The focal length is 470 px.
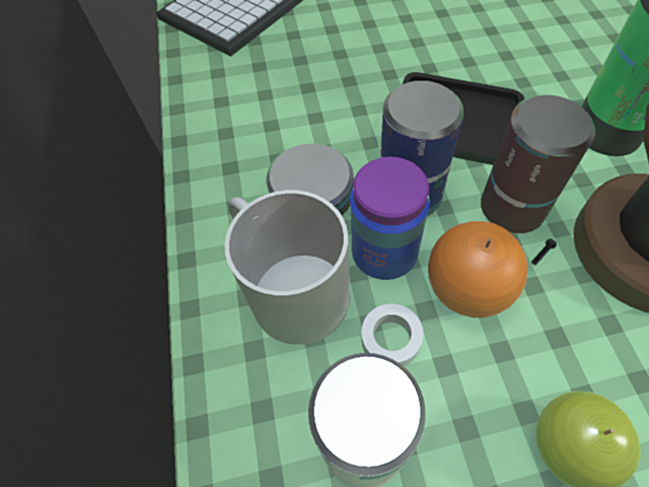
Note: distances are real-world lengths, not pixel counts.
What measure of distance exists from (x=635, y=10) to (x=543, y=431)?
0.37 metres

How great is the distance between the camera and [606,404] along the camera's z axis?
0.31m

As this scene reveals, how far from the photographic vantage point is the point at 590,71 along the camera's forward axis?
563 millimetres

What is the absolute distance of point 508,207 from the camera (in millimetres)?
420

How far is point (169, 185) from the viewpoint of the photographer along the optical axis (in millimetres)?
508

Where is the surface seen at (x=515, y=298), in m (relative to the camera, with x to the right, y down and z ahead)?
(0.153, 0.044, 0.370)

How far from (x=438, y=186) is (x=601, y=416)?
0.734ft

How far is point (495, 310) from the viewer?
37.0 cm

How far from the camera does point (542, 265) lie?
43.3 cm

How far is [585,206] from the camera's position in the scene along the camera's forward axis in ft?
1.41

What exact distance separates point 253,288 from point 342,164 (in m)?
0.19

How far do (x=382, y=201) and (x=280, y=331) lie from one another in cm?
13.4

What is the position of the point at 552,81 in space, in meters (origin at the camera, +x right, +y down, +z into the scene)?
(0.277, -0.198, 0.558)

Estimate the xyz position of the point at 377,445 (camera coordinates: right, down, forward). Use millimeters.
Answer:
(28, 108, 251)

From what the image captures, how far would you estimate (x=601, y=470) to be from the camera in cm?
29.4

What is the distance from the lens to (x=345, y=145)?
523 mm
